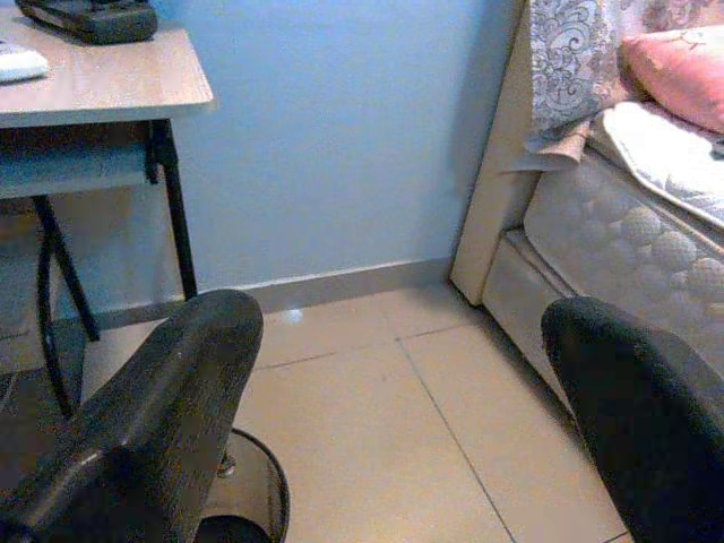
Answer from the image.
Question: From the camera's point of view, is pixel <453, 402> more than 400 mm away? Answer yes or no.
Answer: yes

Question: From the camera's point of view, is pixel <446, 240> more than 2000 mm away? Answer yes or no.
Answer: no

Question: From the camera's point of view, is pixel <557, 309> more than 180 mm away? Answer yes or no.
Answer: no

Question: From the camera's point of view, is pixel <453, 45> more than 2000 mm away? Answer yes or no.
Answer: no

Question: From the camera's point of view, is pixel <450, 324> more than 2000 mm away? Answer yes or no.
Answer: no

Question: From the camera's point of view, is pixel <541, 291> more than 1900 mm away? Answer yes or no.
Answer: no

